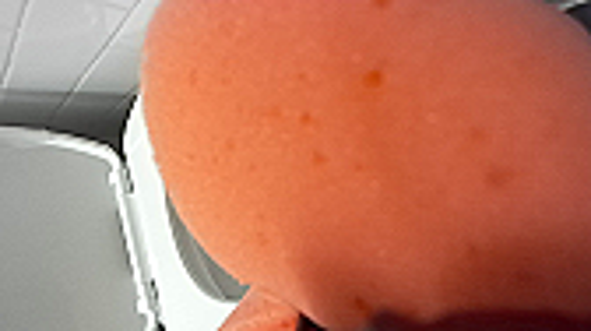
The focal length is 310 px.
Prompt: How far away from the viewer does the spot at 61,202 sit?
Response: 0.432 m.

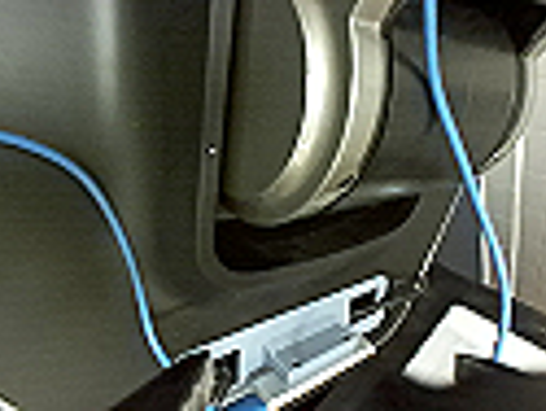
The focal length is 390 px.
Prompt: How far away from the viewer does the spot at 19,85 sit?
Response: 0.149 m.

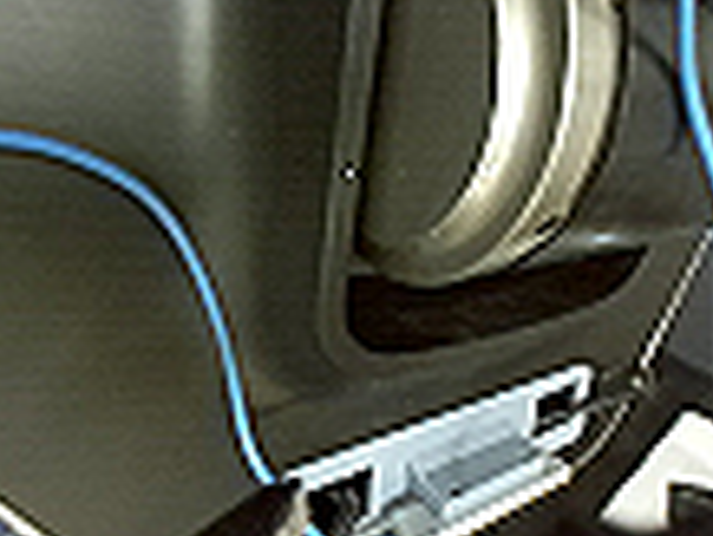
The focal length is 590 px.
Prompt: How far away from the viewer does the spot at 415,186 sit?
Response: 0.169 m.

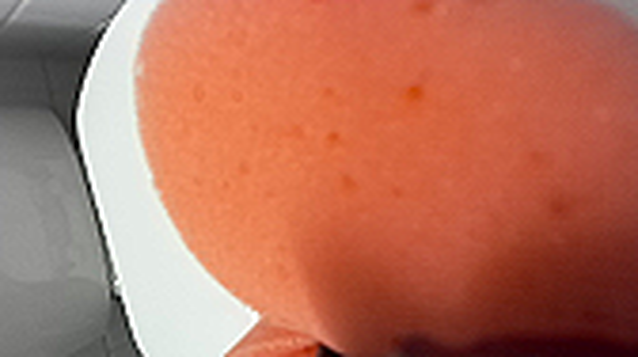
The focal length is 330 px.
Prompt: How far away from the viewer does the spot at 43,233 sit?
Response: 0.391 m.

